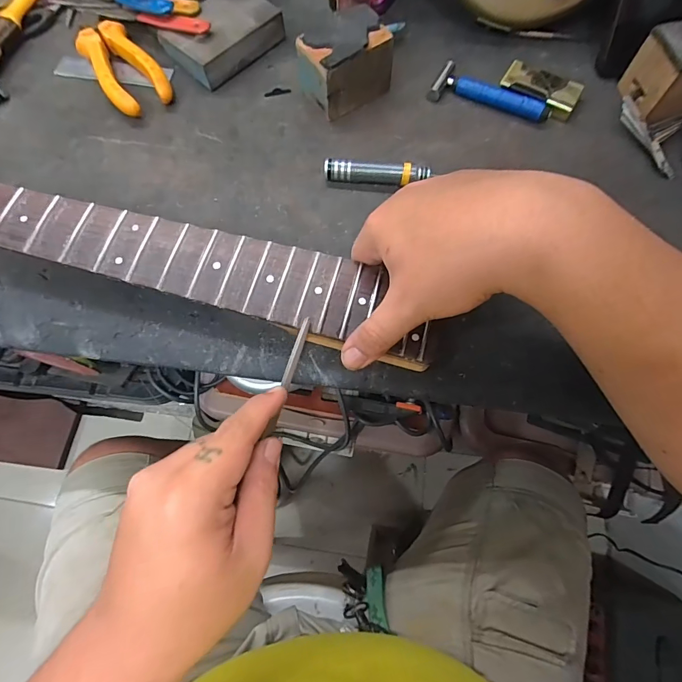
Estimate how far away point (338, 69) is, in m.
0.34
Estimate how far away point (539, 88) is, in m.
0.36
